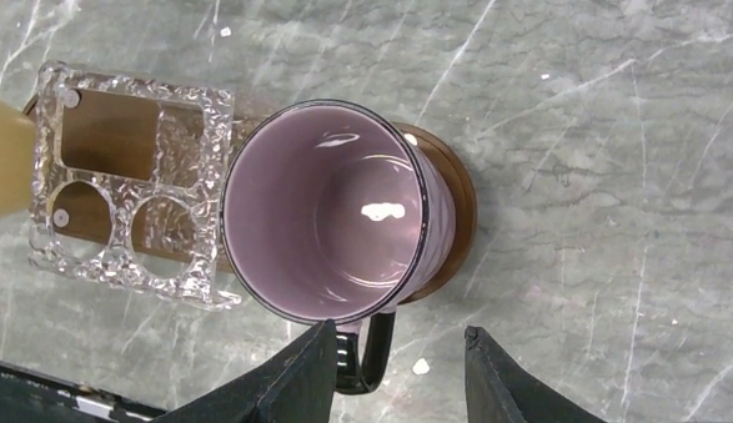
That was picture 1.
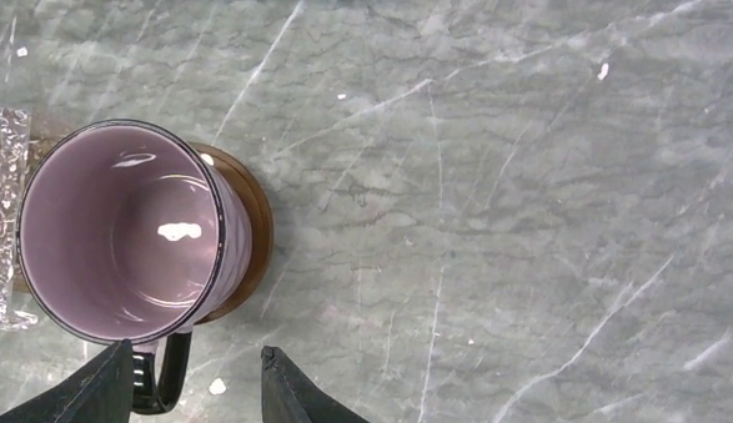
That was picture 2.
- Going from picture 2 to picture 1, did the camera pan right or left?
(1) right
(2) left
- (2) left
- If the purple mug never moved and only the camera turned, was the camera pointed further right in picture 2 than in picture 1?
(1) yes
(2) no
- (1) yes
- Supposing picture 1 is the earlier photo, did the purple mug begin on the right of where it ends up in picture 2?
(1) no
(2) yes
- (2) yes
